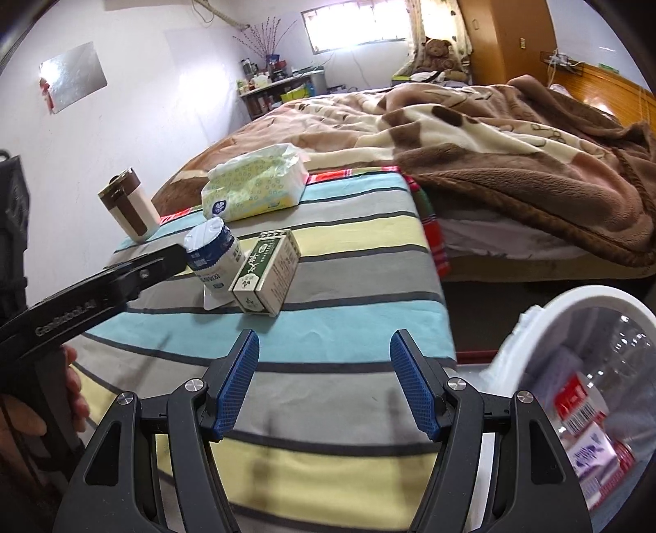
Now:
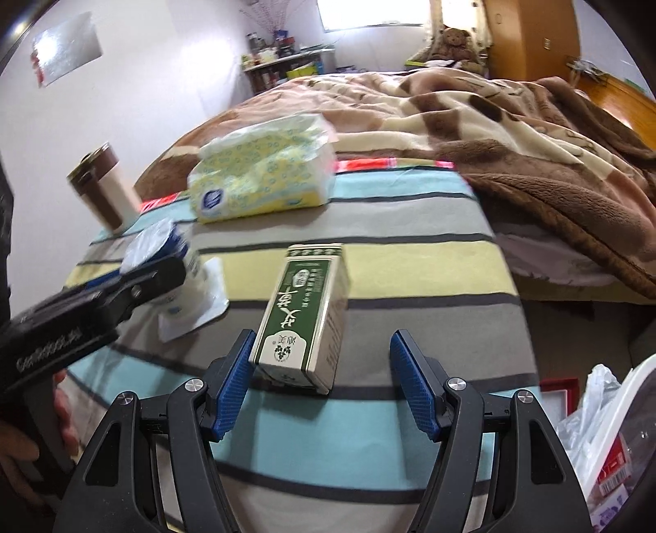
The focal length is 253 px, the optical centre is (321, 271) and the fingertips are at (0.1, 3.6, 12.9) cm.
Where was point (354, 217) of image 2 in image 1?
[314, 211]
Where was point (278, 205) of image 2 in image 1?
[264, 208]
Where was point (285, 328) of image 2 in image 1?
[249, 272]
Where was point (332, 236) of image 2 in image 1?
[297, 224]
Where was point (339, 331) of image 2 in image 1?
[283, 274]
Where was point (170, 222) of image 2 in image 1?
[185, 228]
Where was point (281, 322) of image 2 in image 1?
[248, 270]
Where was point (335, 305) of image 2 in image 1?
[280, 261]
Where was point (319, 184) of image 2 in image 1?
[290, 191]
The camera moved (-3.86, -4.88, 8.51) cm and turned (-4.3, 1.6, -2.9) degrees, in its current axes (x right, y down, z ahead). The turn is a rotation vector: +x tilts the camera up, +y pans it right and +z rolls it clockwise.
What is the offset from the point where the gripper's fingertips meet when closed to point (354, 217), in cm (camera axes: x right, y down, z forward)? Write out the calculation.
Match in image 1: (314, 211)
Lens distortion: small
Without the rotation = (314, 211) rotated by (4.3, -1.6, 2.9) degrees = (310, 190)
Parallax in x = 310 − 354 = -44 px
Pixels from centre = 310 − 321 = -11 px
Depth = (focal length × move right − pixels from centre × move ahead) ÷ parallax = (253 × (-3.86) − (-11) × 8.51) ÷ (-44) = (-976.58 − (-93.61)) ÷ (-44) = -882.97 ÷ (-44) = 20.1 cm
Right of the camera = (x − centre x) × depth ÷ focal length = (354 − 321) × 20.1 ÷ 253 = 2.6 cm
Down from the camera = (y − centre y) × depth ÷ focal length = (217 − 271) × 20.1 ÷ 253 = -4.3 cm
From the fingertips = (right, down, depth) − fingertips = (2.6, -4.3, 20.1) − (0.1, 3.6, 12.9) = (2.5, -7.9, 7.2) cm
Would the fingertips close on that exact spot? no
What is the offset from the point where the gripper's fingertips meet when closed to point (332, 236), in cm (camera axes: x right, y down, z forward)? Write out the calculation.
Match in image 1: (297, 224)
Lens distortion: small
Without the rotation = (297, 224) rotated by (4.3, -1.6, 2.9) degrees = (292, 203)
Parallax in x = 292 − 332 = -40 px
Pixels from centre = 292 − 321 = -29 px
Depth = (focal length × move right − pixels from centre × move ahead) ÷ parallax = (253 × (-3.86) − (-29) × 8.51) ÷ (-40) = (-976.58 − (-246.79)) ÷ (-40) = -729.79 ÷ (-40) = 18.2 cm
Right of the camera = (x − centre x) × depth ÷ focal length = (332 − 321) × 18.2 ÷ 253 = 0.8 cm
Down from the camera = (y − centre y) × depth ÷ focal length = (236 − 271) × 18.2 ÷ 253 = -2.5 cm
From the fingertips = (right, down, depth) − fingertips = (0.8, -2.5, 18.2) − (0.1, 3.6, 12.9) = (0.7, -6.1, 5.3) cm
Would the fingertips close on that exact spot? no
